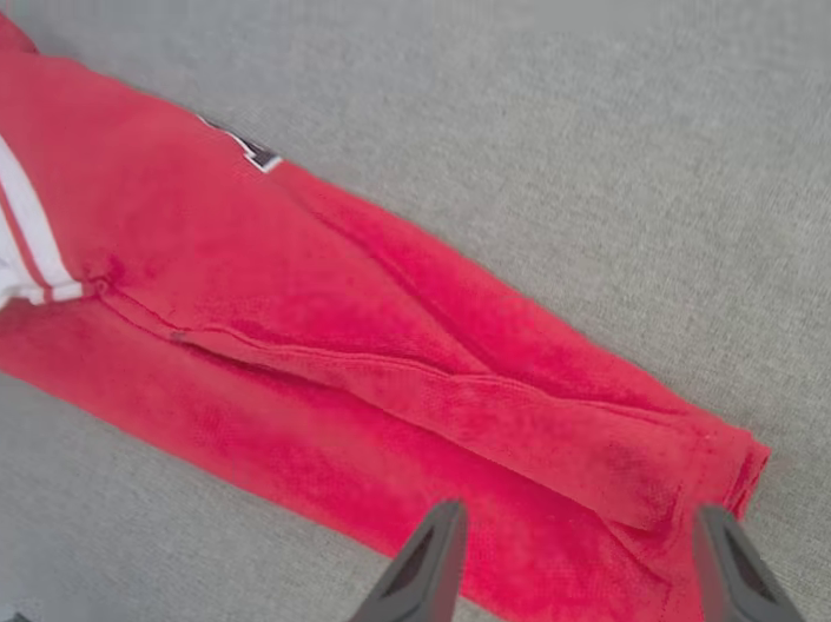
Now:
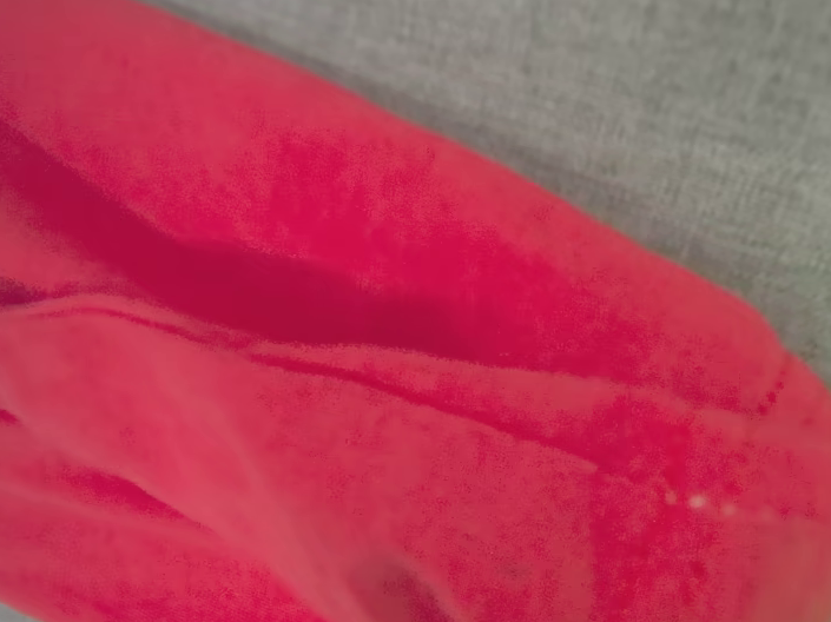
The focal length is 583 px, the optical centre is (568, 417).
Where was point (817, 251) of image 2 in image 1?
[750, 409]
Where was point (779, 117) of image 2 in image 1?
[742, 363]
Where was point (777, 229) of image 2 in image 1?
[737, 399]
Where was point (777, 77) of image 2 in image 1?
[742, 350]
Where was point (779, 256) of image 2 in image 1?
[737, 408]
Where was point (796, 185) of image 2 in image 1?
[745, 386]
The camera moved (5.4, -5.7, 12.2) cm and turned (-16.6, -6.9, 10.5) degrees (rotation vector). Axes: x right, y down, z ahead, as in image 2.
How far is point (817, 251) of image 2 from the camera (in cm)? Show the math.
Match in image 1: (750, 409)
Lens distortion: small
With the camera's turn undone = (750, 409) rotated by (16.6, 6.9, -10.5) degrees = (822, 186)
Parallax in y = 186 − 251 = -65 px
Pixels from centre = 186 − 417 = -231 px
Depth = (focal length × move down − pixels from centre × move ahead) / parallax = (583 × (-5.7) − (-231) × 12.2) / (-65) = (-3323.1 − (-2818.2)) / (-65) = -504.9 / (-65) = 7.8 cm
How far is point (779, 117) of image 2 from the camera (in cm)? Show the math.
Match in image 1: (742, 363)
Lens distortion: small
With the camera's turn undone = (742, 363) rotated by (16.6, 6.9, -10.5) degrees = (809, 133)
Parallax in x = 809 − 779 = 30 px
Pixels from centre = 809 − 568 = 241 px
Depth = (focal length × move right − pixels from centre × move ahead) / parallax = (583 × 5.4 − 241 × 12.2) / 30 = (3148.2 − 2940.2) / 30 = 208 / 30 = 6.9 cm
